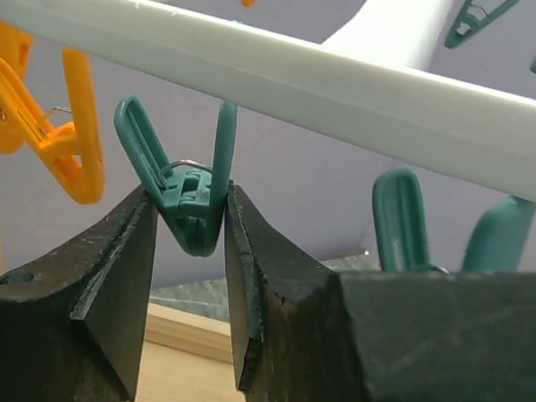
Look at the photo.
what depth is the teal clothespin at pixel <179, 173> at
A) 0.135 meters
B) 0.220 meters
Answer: A
